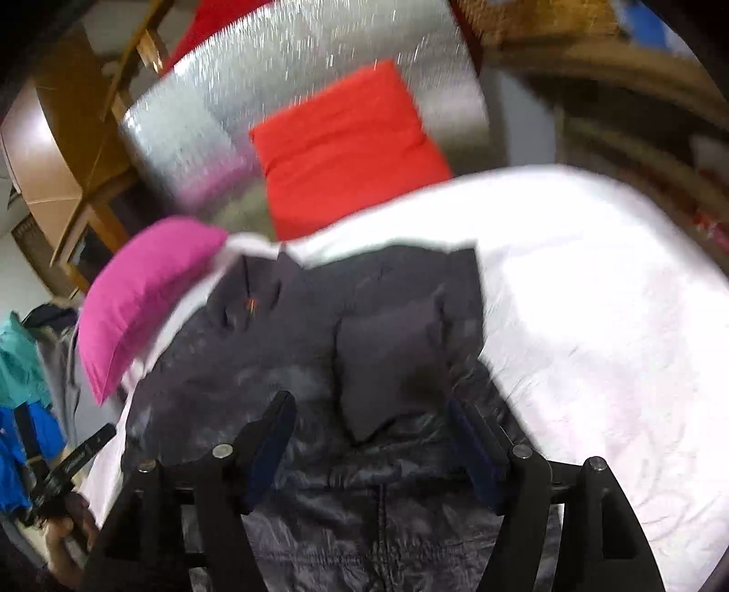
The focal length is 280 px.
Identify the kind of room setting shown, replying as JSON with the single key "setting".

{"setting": "bedroom"}

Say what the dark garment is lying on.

A bed with a white sheet

What's the distance from my viewpoint to the spot at x=319, y=342?

Around 24.2 cm.

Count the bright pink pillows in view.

One

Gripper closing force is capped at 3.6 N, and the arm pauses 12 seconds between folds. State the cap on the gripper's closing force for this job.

3.6 N

camera to the surface at x=470, y=545 longer than camera to the surface at x=285, y=193?

nope

